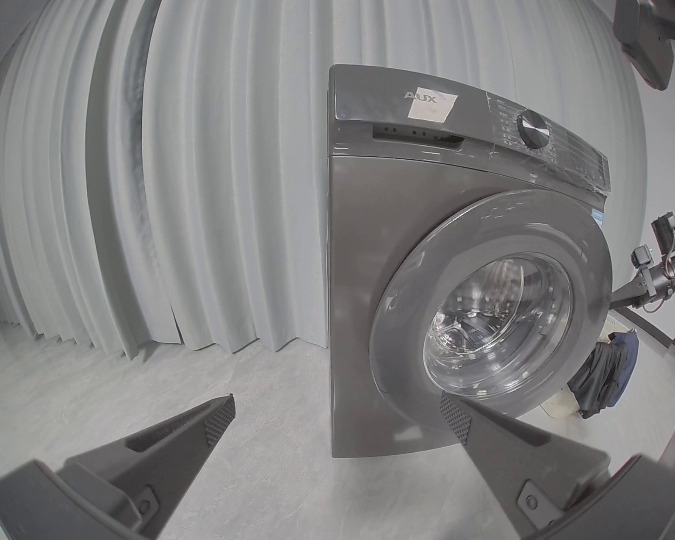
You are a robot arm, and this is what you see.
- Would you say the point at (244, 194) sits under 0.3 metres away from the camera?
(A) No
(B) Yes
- A
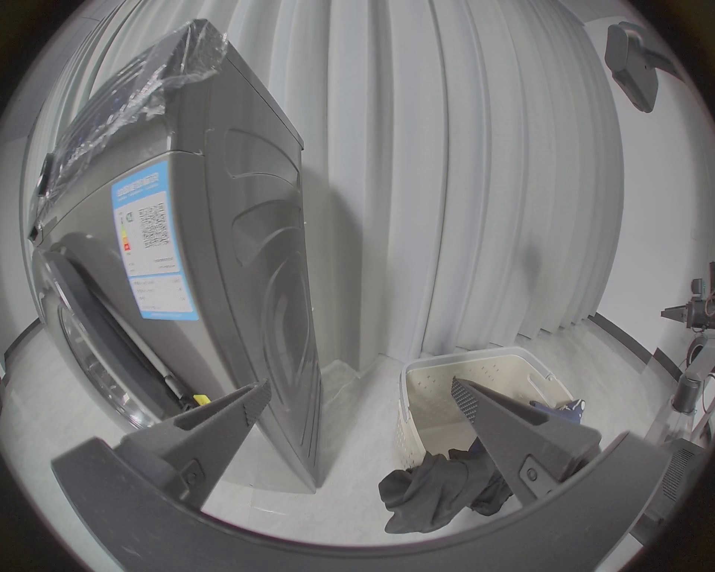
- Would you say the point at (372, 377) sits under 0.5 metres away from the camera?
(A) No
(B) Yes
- A
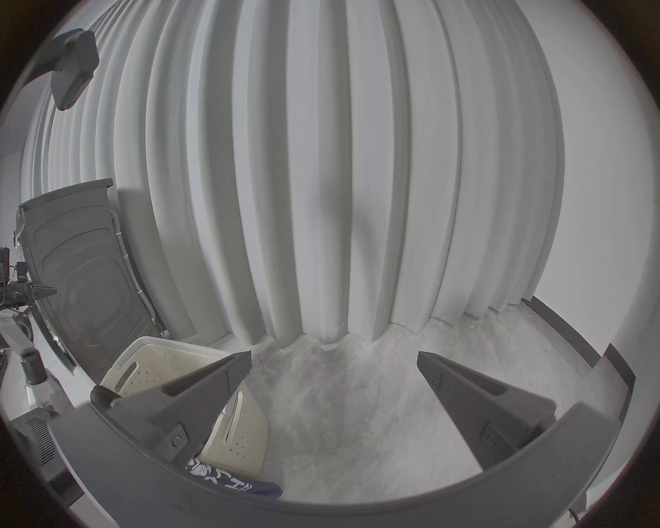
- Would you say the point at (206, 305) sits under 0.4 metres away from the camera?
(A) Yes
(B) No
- B
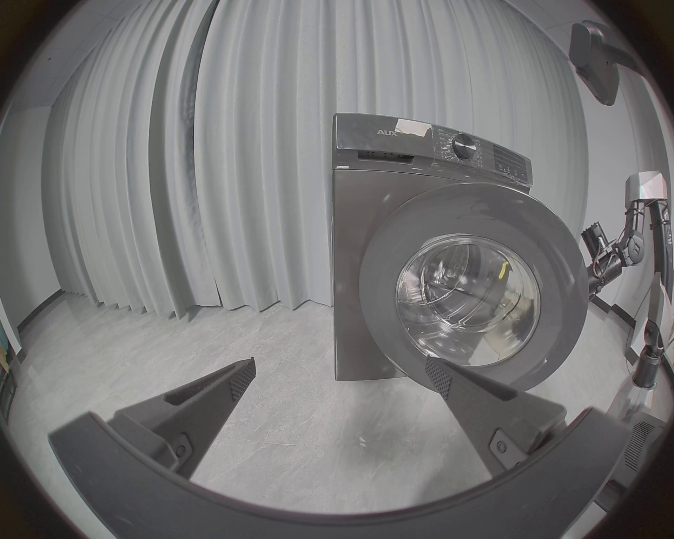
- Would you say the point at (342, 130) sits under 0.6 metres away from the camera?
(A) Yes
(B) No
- A
